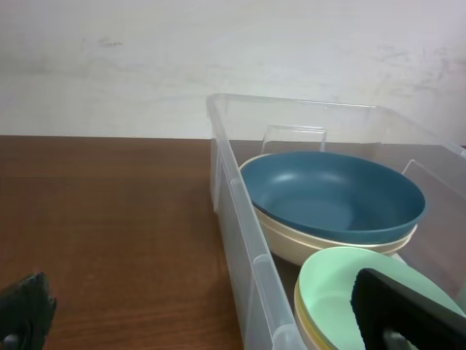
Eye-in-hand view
1. Please tell me the depth of the container at pixel (x=261, y=125) as seen from the camera. Use inches. A rough figure will do. Just the number.
18
2. Distance from the jaw tips to the green bowl at pixel (x=333, y=265) along the approach axis? Use inches. A rough figure will do. Just the number.
6
3. Looking down from my wrist, is the blue bowl at pixel (x=339, y=197) off to my left? Yes or no?
No.
